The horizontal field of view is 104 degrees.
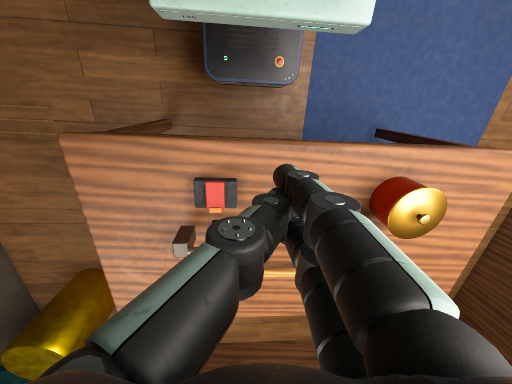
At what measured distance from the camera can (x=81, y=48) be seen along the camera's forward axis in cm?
114.7

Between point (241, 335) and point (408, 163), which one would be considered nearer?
point (408, 163)

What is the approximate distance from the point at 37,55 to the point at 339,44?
1.761m

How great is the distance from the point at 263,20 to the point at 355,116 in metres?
1.139

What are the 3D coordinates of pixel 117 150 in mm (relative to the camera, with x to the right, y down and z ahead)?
(-427, -128, 617)

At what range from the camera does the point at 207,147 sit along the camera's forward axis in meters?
0.630

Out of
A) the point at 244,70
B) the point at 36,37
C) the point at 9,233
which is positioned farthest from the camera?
the point at 9,233

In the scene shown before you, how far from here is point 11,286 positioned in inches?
67.23

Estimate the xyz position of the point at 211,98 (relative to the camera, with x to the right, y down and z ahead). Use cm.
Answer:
(-28.7, -60.3, 129.2)

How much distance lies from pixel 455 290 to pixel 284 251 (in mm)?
2655

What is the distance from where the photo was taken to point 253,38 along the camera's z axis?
37.99 inches

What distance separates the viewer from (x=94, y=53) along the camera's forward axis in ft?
3.805

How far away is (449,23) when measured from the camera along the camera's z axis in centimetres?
120.3

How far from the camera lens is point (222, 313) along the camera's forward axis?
6.2cm

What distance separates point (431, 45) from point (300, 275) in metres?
1.828

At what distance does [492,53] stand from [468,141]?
1.848 feet

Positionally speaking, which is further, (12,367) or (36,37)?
(12,367)

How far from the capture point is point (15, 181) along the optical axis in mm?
1432

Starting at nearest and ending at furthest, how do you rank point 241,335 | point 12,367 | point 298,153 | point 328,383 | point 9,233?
1. point 328,383
2. point 298,153
3. point 12,367
4. point 9,233
5. point 241,335

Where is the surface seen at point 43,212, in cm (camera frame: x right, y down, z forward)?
(-163.5, 15.8, 154.1)

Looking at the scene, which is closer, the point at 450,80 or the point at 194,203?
the point at 194,203

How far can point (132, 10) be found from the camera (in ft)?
3.586

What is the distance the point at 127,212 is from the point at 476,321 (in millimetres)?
3270
